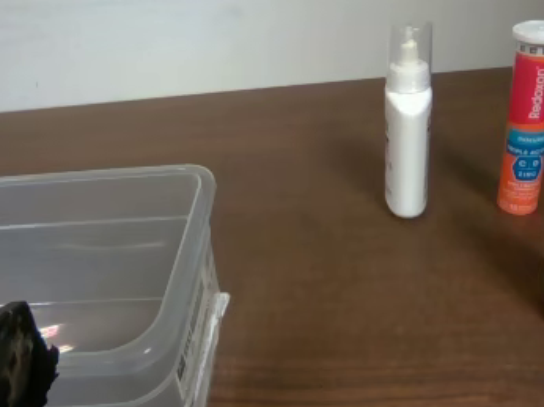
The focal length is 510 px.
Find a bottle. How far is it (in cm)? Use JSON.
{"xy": [406, 90], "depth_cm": 34.1}
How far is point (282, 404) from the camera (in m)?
0.264
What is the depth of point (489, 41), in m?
0.588
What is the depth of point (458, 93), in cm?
55.6
